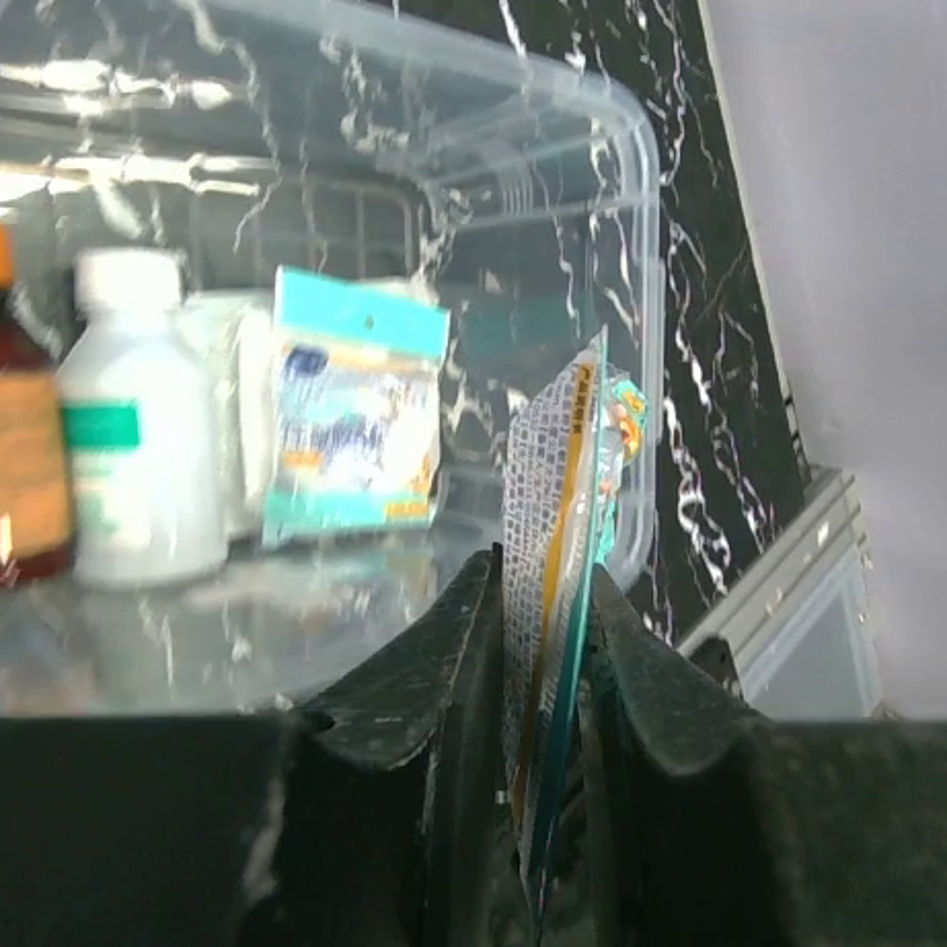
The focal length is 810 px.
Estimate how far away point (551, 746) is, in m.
0.11
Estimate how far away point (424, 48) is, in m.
0.20
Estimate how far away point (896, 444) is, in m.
0.58
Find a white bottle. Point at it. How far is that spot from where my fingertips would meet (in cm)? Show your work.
Where the fingertips would meet: pixel (540, 578), depth ≈ 14.9 cm
White bottle: pixel (134, 387), depth ≈ 23.4 cm
Forward = object depth - fingertip depth = 23.4 - 14.9 = 8.5 cm
Right of the fingertips ≈ -12.0 cm
Down from the fingertips ≈ -4.5 cm
Distance = √(forward² + right² + down²) = √(8.5² + (-12.0)² + (-4.5)²) = 15.4 cm
